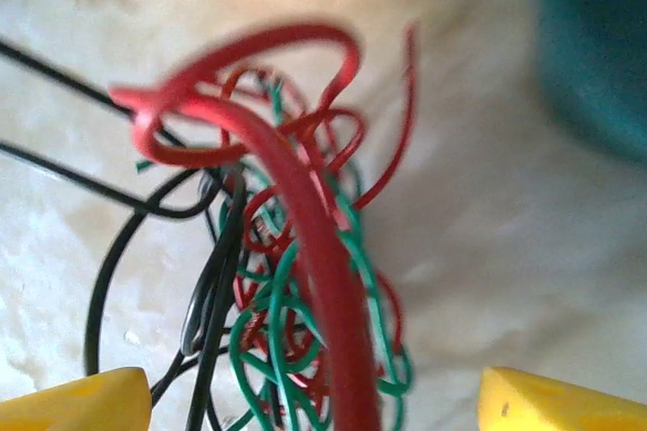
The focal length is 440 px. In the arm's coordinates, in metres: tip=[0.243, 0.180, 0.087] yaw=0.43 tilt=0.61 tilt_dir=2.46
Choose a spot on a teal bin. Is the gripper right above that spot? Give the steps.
Teal bin: at (603, 1)
Going straight down, the gripper lands at: (371, 334)
Gap right in the image: about 0.082 m
Gap up in the image: about 0.114 m
Image right, in the arm's axes = (cos(yaw), sin(yaw)) = (cos(0.43), sin(0.43)) = (0.909, 0.417)
Image up, in the arm's axes = (-sin(yaw), cos(yaw)) = (-0.417, 0.909)
Move = gap right * image right + gap up * image up = 0.082 * (0.909, 0.417) + 0.114 * (-0.417, 0.909) = (0.027, 0.138) m
New position = tip + move = (0.243, 0.180) + (0.027, 0.138) = (0.270, 0.318) m
Length of the move = sqrt(0.027^2 + 0.138^2) = 0.141 m
Lined up (within 0.02 m)? 0.141 >= 0.02, so no
